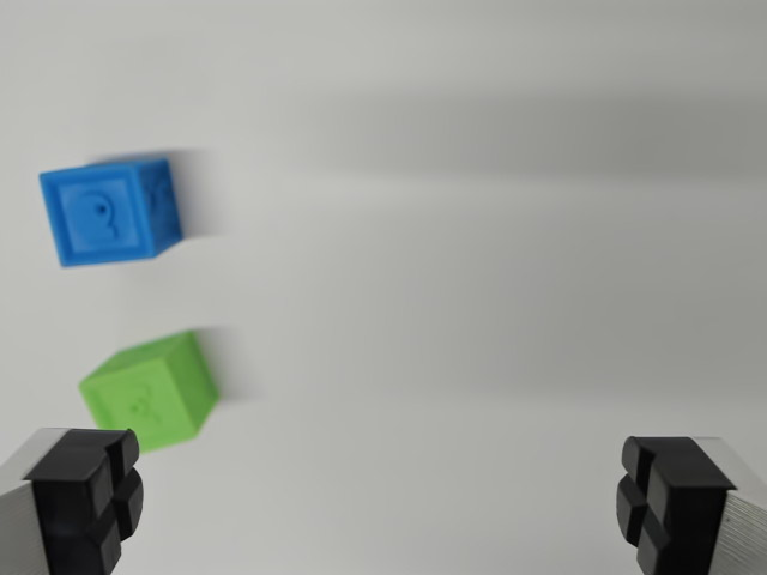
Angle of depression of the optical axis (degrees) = 75
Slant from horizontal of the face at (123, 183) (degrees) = 5
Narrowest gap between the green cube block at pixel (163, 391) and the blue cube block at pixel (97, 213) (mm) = 60
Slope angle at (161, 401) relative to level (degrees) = 2
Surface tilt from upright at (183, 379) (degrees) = 1
